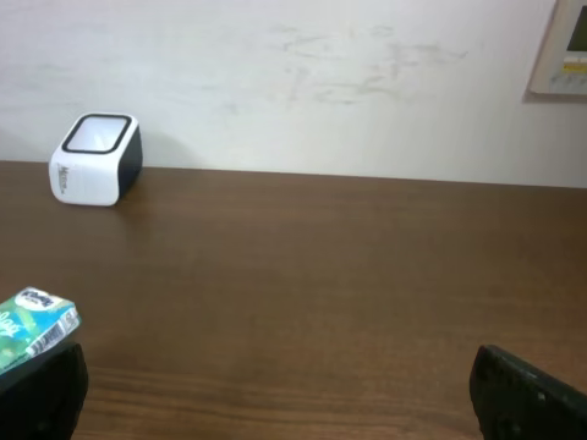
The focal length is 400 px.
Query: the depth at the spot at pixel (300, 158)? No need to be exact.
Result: Roughly 63 centimetres from the viewpoint.
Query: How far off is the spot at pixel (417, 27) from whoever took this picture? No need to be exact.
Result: The depth is 54 centimetres.
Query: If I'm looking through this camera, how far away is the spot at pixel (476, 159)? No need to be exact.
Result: 63 centimetres, roughly.
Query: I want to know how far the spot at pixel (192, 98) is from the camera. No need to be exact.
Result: It's about 58 centimetres away.
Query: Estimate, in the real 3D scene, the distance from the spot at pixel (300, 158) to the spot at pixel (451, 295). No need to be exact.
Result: Around 33 centimetres.
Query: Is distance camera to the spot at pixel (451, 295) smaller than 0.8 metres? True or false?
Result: True.
